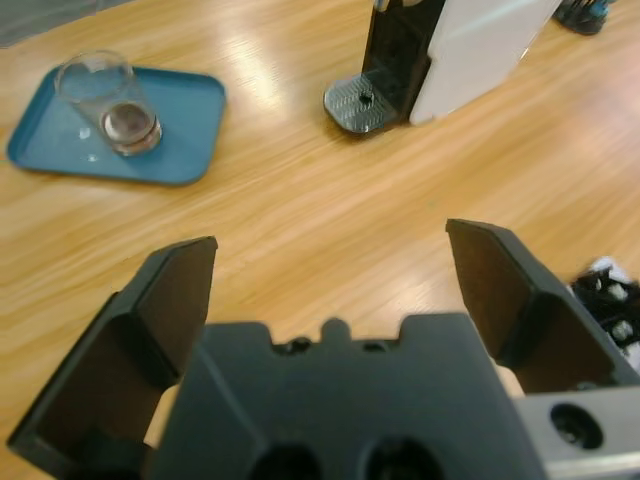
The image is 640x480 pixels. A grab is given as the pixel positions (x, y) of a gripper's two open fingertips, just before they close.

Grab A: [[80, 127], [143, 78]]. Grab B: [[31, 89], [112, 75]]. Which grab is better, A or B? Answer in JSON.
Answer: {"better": "A", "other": "finger_hits_object"}

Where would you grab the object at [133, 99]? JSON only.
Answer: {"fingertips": [[72, 121], [148, 83]]}

